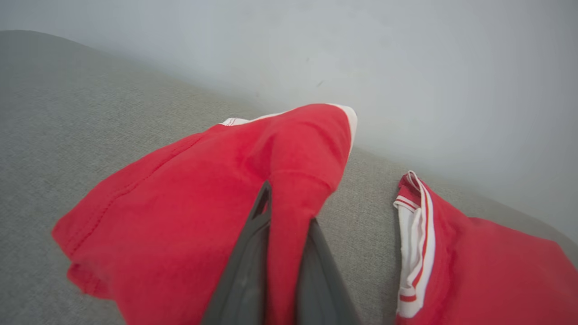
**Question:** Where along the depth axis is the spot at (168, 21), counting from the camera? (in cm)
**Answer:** 36.3

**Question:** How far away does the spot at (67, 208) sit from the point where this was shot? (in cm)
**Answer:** 12.8

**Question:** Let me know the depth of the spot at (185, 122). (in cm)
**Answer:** 20.0

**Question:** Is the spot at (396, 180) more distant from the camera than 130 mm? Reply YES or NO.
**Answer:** YES

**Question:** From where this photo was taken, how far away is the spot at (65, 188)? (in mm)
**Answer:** 135

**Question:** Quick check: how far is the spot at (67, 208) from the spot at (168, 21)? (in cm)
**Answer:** 35.5

